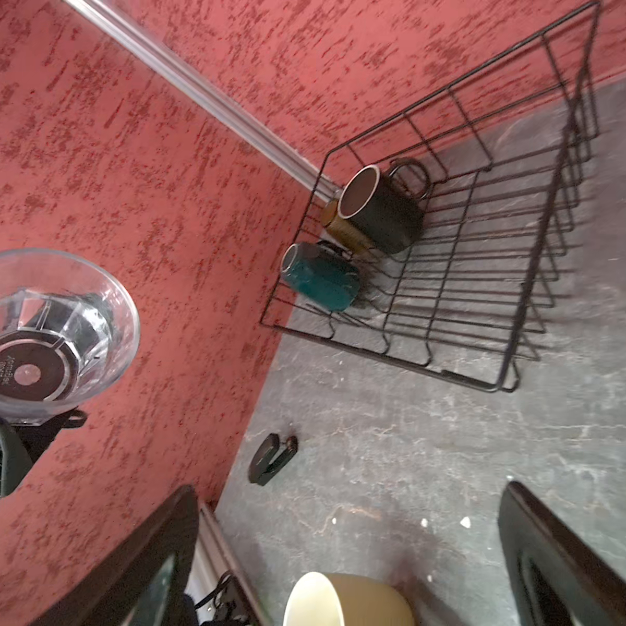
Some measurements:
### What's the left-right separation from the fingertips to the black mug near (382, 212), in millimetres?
49 mm right

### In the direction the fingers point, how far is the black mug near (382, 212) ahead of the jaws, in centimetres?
around 41.8 cm

